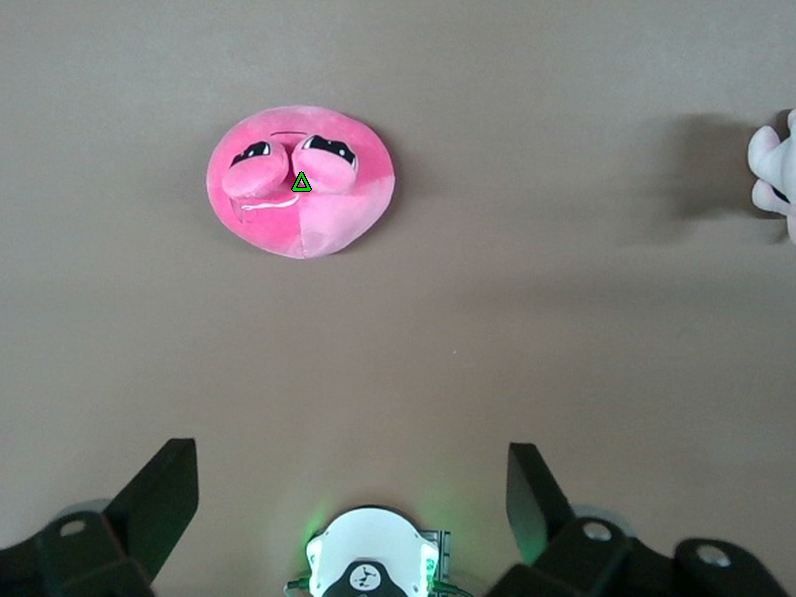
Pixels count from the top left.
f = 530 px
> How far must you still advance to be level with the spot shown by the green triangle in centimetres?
29.8 cm
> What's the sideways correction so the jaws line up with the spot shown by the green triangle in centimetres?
Left 6.3 cm
